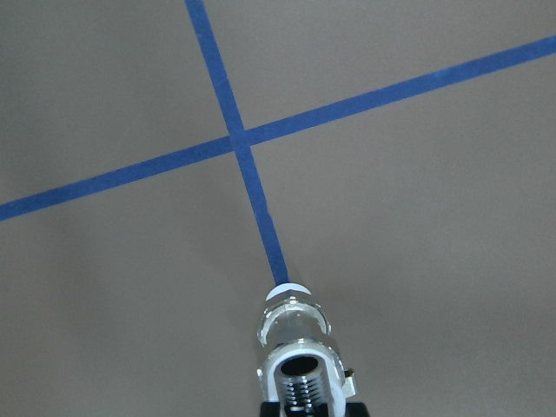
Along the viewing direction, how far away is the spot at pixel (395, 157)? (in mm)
Around 245 mm

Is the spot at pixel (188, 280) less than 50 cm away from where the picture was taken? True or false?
True

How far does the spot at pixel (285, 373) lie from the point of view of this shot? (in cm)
Around 17.1 cm

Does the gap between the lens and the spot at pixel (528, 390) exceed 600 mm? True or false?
False

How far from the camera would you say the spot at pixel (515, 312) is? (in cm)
Around 25.9 cm

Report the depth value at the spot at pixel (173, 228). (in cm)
Around 25.6 cm

